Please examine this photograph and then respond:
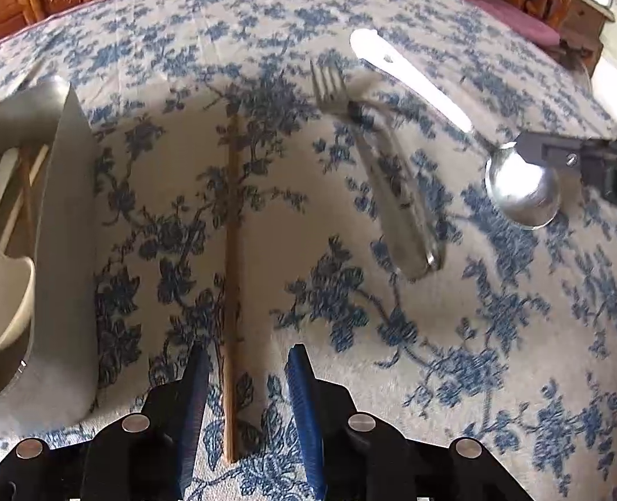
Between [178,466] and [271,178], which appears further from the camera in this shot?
[271,178]

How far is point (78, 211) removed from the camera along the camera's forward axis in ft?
0.50

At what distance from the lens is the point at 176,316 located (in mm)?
150

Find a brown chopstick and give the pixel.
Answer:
(231, 244)

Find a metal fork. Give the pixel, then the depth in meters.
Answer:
[390,174], 0.208 meters

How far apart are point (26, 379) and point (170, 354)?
0.07 metres

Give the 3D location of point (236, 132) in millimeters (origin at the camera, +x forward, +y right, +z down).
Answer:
(220, -45, -77)

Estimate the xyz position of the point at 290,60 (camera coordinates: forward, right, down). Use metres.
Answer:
(0.280, -0.010, -0.165)

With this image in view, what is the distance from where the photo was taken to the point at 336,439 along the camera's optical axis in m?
0.07

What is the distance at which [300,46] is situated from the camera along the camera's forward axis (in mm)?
298

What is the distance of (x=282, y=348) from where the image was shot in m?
0.15

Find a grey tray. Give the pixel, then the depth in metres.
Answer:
(64, 197), 0.136 metres

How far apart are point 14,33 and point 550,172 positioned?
1.39m

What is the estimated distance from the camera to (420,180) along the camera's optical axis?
0.21m

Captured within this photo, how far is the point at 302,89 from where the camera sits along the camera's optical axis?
254 mm

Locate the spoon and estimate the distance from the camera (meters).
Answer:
(523, 191), 0.170 meters

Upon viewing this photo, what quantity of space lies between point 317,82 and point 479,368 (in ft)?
0.75

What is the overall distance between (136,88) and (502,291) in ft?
0.99

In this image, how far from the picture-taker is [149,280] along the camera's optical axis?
159 mm

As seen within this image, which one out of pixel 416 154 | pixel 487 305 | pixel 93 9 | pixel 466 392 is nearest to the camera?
pixel 466 392

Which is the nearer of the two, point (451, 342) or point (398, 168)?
point (451, 342)
